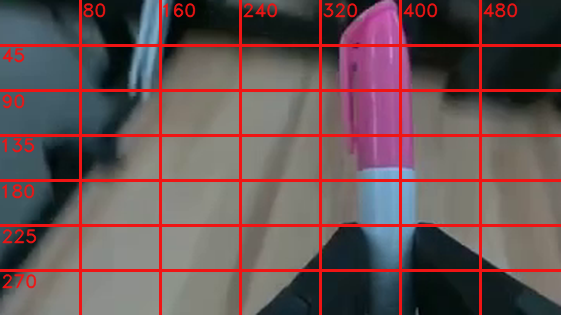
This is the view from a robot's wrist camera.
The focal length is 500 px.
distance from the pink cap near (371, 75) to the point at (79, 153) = 350 millimeters
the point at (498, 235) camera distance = 372 millimeters
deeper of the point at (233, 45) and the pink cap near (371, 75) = the point at (233, 45)
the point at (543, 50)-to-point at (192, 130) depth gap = 258 millimeters
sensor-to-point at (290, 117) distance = 469 millimeters
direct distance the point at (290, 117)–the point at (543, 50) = 293 millimeters
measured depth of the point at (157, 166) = 414 millimeters
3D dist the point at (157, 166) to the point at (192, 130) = 51 millimeters
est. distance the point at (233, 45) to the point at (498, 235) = 340 millimeters
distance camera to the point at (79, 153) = 409 millimeters
